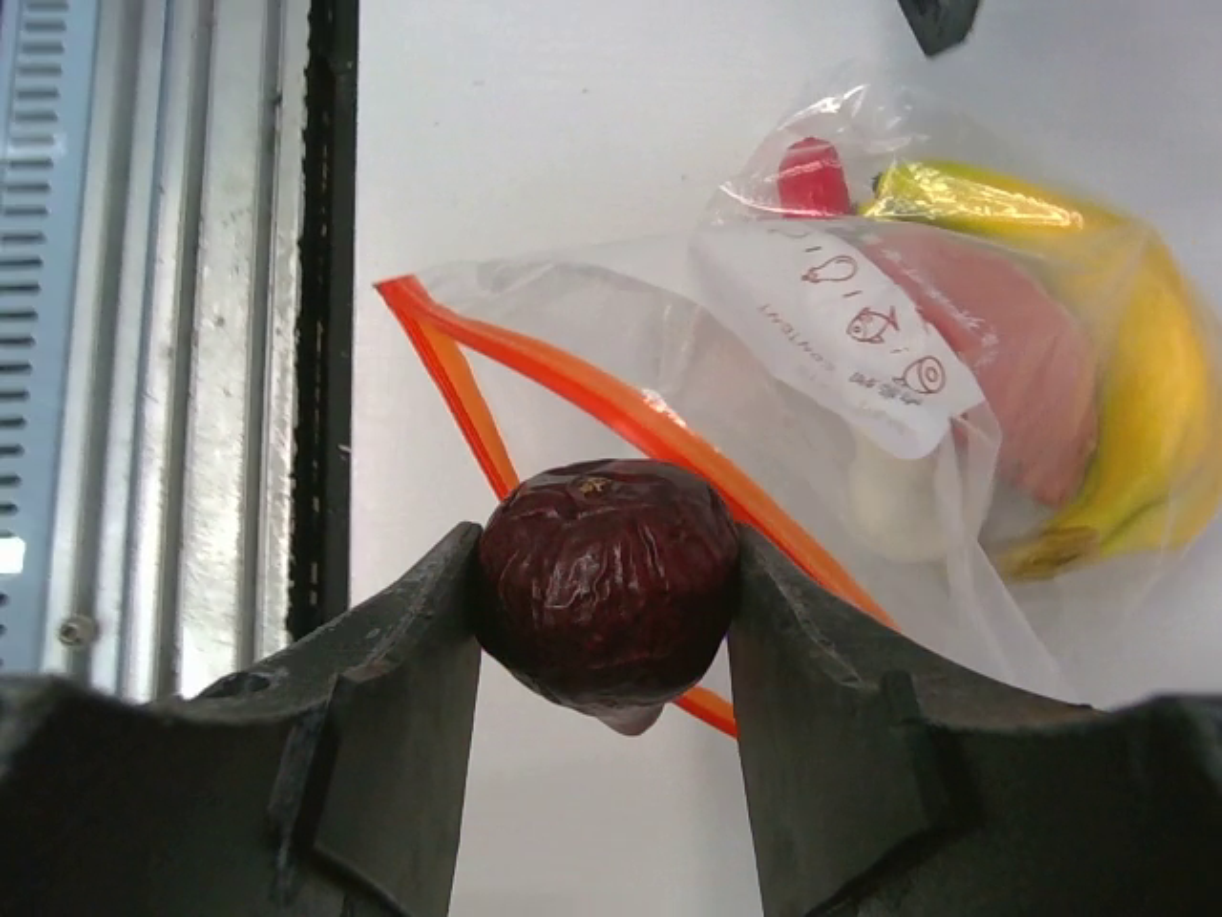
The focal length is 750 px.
Prompt: To crop away whatever lies beyond the orange zip strip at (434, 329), on the side opposite the banana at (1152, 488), which edge of the image would you trim, left or right?
[A] left [B] right
Response: A

Prompt: To stack the orange zip strip on top of the banana, which way across the picture must the orange zip strip be moved, right or left?
[A] left [B] right
Response: B

